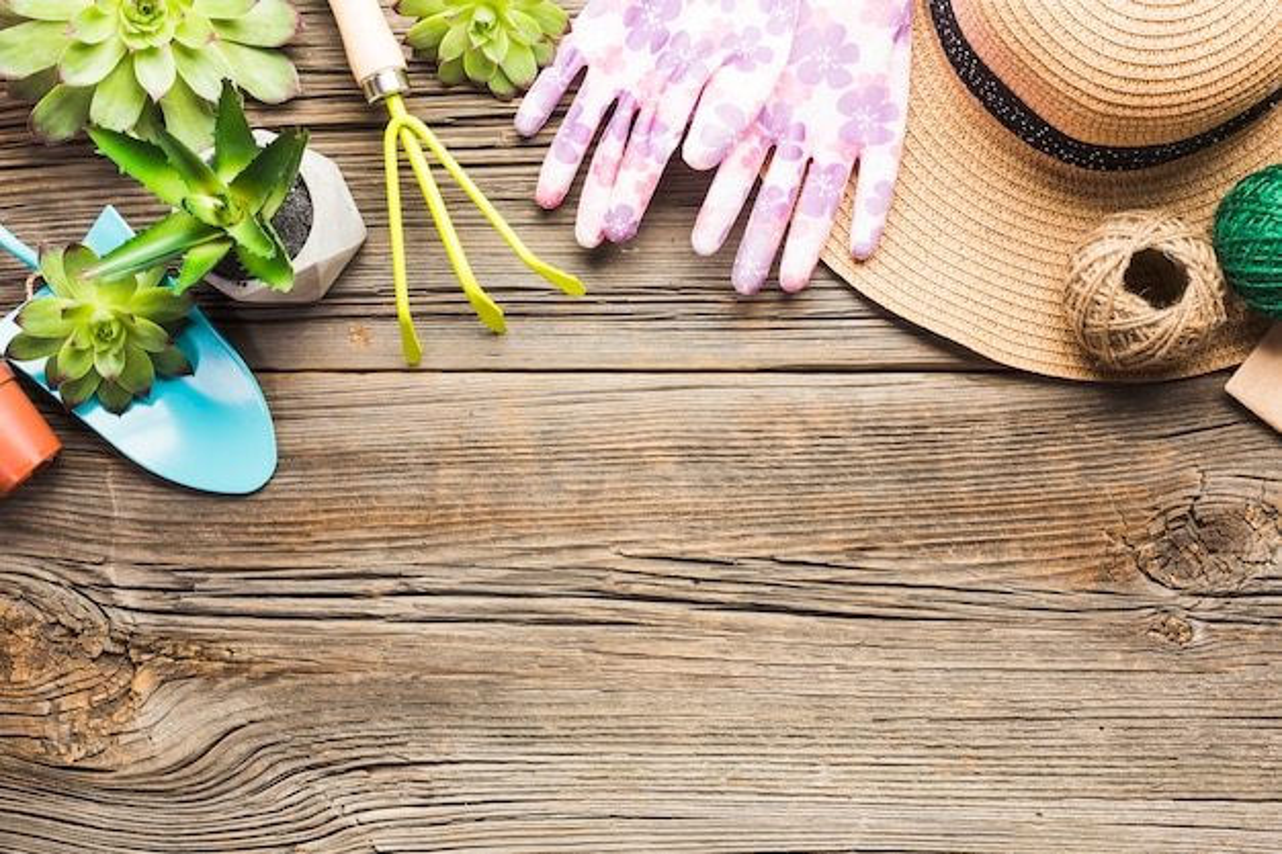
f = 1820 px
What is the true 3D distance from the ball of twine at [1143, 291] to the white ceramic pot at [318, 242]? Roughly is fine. Approximately 44cm.
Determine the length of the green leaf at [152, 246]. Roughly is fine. I'd say 6cm.
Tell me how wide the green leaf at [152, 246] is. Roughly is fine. It measures about 2cm.
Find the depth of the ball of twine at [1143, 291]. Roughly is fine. It's 96cm away.
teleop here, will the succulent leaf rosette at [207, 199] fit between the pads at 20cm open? yes
